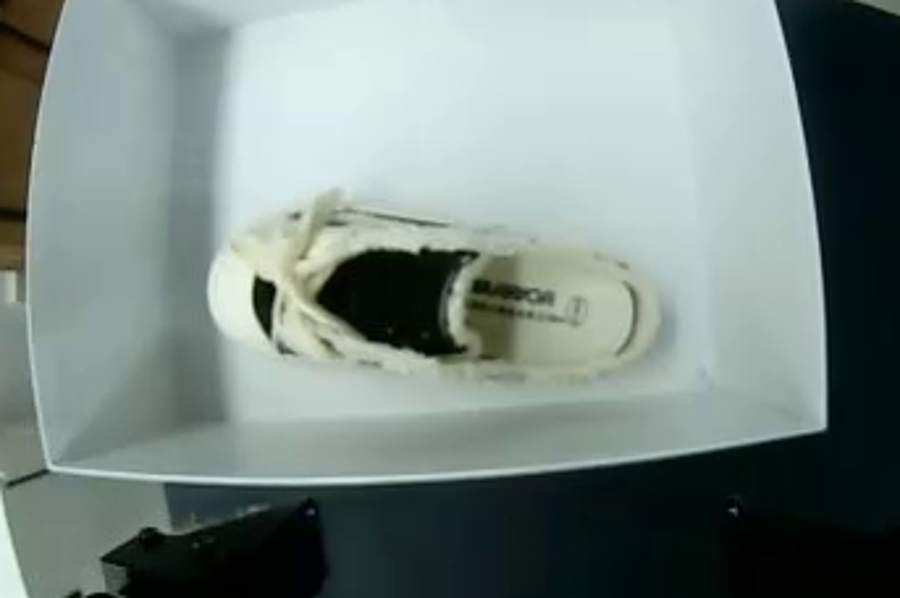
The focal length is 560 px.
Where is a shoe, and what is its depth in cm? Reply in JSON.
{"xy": [331, 281], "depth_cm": 28.8}
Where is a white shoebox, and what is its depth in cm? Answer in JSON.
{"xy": [523, 38], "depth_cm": 34.0}
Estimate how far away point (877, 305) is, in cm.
34.7
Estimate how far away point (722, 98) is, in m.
0.279
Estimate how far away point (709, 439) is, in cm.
21.9
